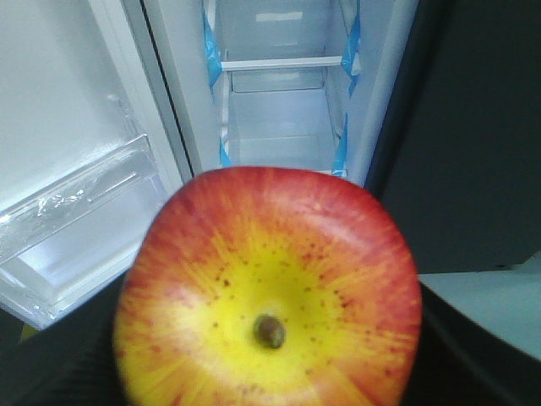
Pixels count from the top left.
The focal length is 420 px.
Q1. Which one is less deep in the scene, point <204, 119> or the apple at <269, 280>?
A1. The apple at <269, 280>

Q2. point <149, 68> vs point <43, 361>, which is further away
A2. Point <149, 68>

Q3. Checking: how far is point <218, 353> from my camera right now in cm?
A3. 7.9 cm

Q4. Depth of point <406, 37> from the viewer in cm?
A4. 63.8 cm

Q5. what depth is point <525, 284> at
(Unit: cm)
A5. 118.4 cm

